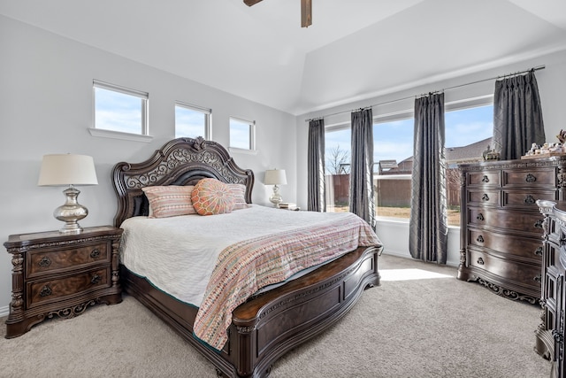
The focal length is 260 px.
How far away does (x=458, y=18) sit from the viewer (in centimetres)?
308

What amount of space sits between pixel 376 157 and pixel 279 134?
197cm

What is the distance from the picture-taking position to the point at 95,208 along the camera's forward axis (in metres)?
2.94

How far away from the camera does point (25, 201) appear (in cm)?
252

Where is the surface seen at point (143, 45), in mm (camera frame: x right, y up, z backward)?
(-1703, 1752, -3150)

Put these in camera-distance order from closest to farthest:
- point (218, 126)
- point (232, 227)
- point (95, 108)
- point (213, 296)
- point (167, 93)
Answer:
point (213, 296) < point (232, 227) < point (95, 108) < point (167, 93) < point (218, 126)

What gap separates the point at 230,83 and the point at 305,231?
3095mm

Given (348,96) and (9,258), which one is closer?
(9,258)

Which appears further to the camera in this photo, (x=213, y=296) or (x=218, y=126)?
(x=218, y=126)

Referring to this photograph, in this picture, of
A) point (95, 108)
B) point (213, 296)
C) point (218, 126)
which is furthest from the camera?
point (218, 126)

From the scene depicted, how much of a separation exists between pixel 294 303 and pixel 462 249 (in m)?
2.54

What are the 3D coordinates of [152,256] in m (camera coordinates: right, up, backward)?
(-1.13, -0.58, -2.22)

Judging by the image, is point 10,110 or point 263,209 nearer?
point 10,110

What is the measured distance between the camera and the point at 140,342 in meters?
1.95

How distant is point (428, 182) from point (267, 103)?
3.14 meters

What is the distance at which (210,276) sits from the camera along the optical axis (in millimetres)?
1584

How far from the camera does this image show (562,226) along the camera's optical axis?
44.6 inches

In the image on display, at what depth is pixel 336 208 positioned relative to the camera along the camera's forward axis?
5.27 meters

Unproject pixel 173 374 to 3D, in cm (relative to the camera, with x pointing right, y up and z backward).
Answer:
(-68, -116, -161)

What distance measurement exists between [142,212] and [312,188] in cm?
319

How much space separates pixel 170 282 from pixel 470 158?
4029mm

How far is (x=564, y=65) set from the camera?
2.95 metres

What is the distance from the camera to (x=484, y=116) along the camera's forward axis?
3.62 m
